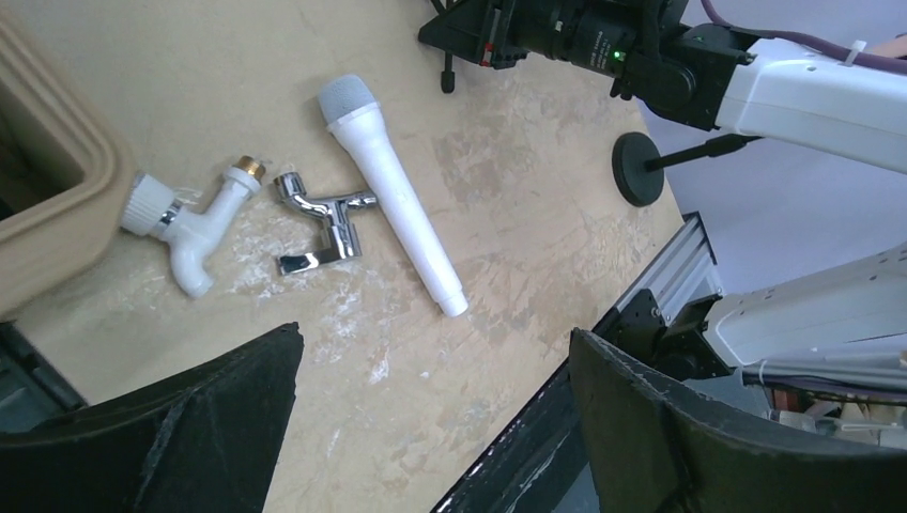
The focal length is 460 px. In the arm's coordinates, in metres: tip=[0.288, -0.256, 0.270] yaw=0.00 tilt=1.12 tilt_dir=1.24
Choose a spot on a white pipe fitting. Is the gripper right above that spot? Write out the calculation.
White pipe fitting: pixel (158, 218)
Spot straight below the gripper: (261, 339)
Gap right in the picture ≈ -0.077 m
Gap up in the picture ≈ 0.076 m
Picture right, in the arm's axes = (cos(yaw), sin(yaw)) = (cos(0.00), sin(0.00)) = (1.000, 0.000)
Picture up, in the arm's axes = (-sin(yaw), cos(yaw)) = (0.000, 1.000)
Move = gap right * picture right + gap up * picture up = -0.077 * (1.000, 0.000) + 0.076 * (0.000, 1.000) = (-0.077, 0.076) m
New position = tip + move = (0.288, -0.256) + (-0.077, 0.076) = (0.211, -0.180) m
Length of the move = sqrt((-0.077)^2 + 0.076^2) = 0.108 m
Lined up (within 0.02 m)? 0.108 >= 0.02, so no
